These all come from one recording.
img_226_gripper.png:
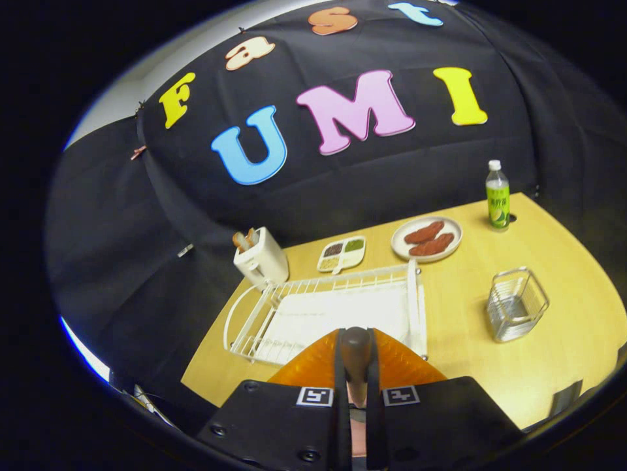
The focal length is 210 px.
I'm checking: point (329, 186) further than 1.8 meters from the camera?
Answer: no
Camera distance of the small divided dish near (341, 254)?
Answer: Depth: 0.666 meters.
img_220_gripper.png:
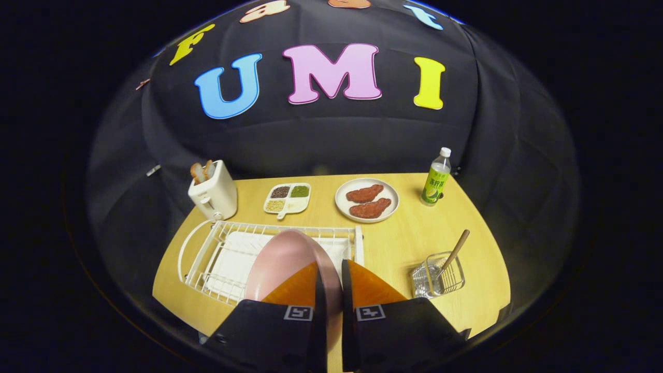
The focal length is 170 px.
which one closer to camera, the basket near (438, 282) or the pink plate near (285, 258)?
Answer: Looks like the pink plate.
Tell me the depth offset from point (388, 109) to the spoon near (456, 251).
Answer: That's about -0.312 meters.
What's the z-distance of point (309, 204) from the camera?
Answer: Its depth is about 0.552 meters.
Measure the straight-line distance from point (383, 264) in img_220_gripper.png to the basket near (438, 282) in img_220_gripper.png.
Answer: Straight line: 0.145 meters.
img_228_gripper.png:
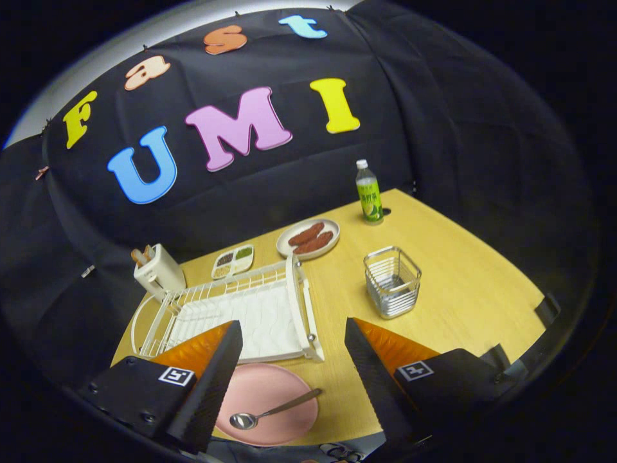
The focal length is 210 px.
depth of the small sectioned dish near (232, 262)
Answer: Depth: 0.653 meters.
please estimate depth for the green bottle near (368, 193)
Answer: Estimated at 0.557 meters.
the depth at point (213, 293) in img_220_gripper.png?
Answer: 0.283 meters or so.
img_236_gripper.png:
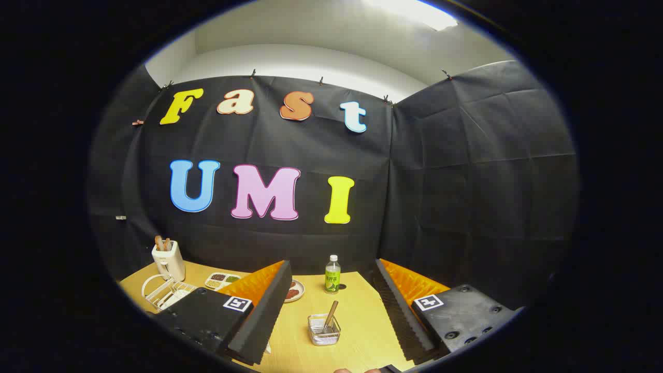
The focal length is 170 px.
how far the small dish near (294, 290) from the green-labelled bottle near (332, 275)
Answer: Close to 0.190 meters.
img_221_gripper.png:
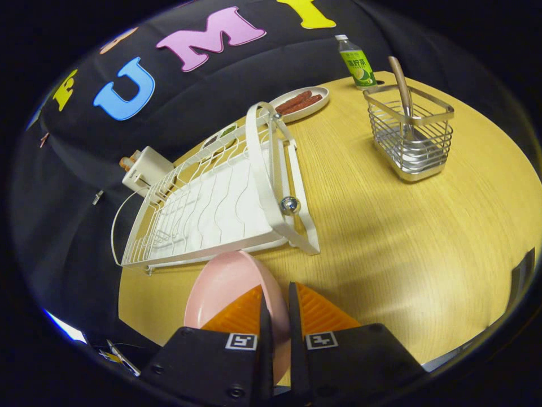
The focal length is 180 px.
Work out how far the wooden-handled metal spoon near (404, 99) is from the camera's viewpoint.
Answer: Estimated at 0.152 meters.
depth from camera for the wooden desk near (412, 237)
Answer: It's about 0.137 meters away.
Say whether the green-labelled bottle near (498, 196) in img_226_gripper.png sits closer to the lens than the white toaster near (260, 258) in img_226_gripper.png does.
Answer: yes
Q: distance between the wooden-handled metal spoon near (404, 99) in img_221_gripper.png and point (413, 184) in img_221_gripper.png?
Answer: Best guess: 0.131 meters.
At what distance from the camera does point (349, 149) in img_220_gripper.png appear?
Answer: Roughly 0.682 meters.
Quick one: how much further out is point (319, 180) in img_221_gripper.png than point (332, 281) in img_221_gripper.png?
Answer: That's about 0.092 meters.
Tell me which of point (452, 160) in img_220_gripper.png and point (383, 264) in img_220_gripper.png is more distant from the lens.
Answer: Point (452, 160) in img_220_gripper.png lies farther out.
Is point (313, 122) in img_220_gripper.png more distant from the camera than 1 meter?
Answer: no
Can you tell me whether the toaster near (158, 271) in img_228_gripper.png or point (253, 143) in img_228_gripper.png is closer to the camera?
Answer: That's the toaster near (158, 271) in img_228_gripper.png.
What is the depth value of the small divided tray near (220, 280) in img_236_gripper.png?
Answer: That's 0.523 meters.
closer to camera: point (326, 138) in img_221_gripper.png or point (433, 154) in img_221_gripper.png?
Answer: Point (433, 154) in img_221_gripper.png is closest.
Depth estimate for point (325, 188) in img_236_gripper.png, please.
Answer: The depth is 0.931 meters.
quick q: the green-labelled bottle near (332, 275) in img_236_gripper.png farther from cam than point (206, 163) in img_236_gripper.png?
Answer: no
